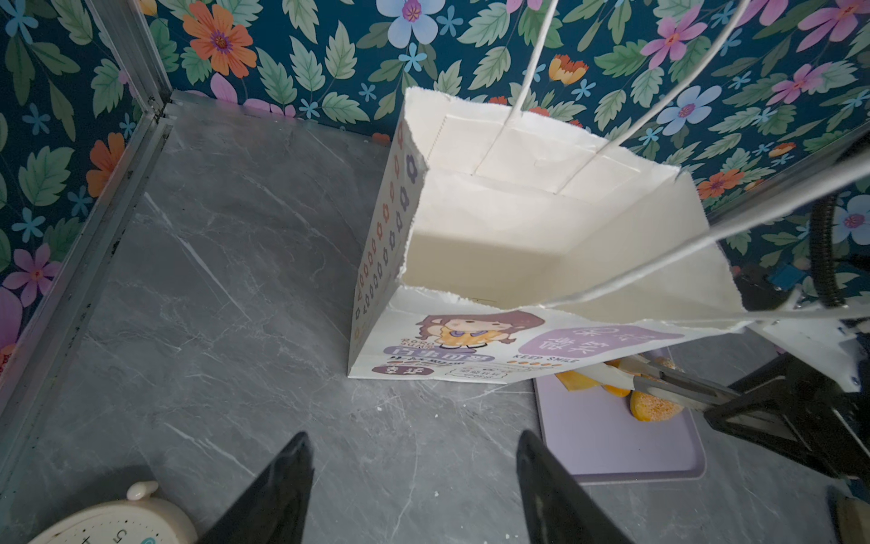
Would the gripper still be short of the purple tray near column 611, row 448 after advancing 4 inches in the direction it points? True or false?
true
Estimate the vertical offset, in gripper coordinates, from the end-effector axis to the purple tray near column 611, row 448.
down by 11.6 inches
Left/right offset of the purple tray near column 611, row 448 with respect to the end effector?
right by 10.6 inches
